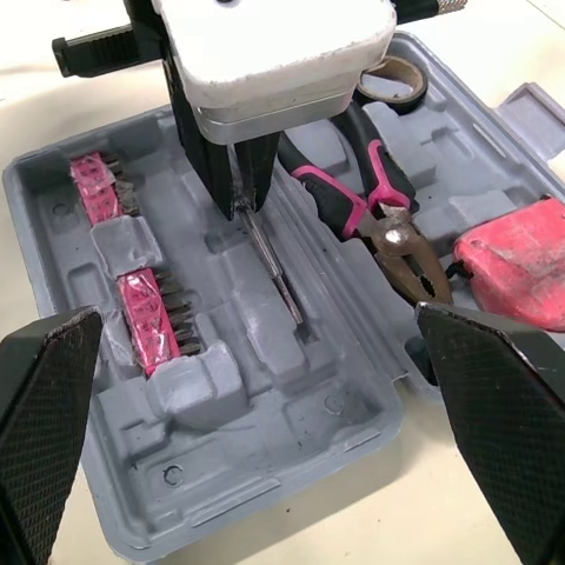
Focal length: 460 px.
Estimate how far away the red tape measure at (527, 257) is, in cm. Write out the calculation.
Physical size ≈ 5.5 cm
Endpoints: (509, 213), (557, 331)
Size in the image = √((557 − 509)² + (331 − 213)²) = 127 px
Distance from the camera = focal length × physical size / size in the image = 460 × 5.5 / 127 = 19.9 cm
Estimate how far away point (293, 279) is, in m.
0.20
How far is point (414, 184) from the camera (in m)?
0.22
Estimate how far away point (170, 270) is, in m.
0.22
